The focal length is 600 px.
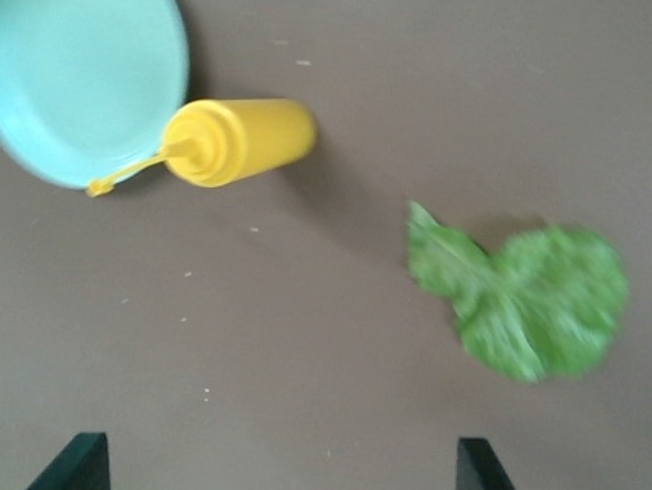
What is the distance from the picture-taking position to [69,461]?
0.435ft

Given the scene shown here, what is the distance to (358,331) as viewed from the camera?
47.4cm

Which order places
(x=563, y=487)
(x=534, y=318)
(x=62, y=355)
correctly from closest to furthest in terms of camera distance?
1. (x=534, y=318)
2. (x=563, y=487)
3. (x=62, y=355)

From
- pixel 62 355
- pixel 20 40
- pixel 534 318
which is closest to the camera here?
pixel 534 318

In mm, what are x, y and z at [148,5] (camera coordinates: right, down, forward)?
(-136, -183, 449)

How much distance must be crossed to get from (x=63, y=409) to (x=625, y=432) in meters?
0.502

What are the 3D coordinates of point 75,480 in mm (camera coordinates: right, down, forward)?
(-55, 52, 131)

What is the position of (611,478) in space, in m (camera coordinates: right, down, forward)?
(0.214, 0.175, 0.443)

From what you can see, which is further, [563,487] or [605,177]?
[563,487]

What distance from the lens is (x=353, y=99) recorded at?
16.99 inches

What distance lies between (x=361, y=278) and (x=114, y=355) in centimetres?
25.3

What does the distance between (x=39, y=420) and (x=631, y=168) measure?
1.907 ft

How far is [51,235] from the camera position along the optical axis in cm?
54.1

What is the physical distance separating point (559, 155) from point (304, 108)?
0.184m

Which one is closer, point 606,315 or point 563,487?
point 606,315

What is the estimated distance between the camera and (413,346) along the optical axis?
0.464m

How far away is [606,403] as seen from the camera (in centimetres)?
43.1

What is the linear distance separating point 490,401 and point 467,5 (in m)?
0.290

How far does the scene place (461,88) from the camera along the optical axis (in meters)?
0.408

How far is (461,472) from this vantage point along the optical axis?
0.472 ft

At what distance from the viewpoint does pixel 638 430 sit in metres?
0.429

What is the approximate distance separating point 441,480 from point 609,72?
0.333 meters

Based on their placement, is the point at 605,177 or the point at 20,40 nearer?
the point at 605,177
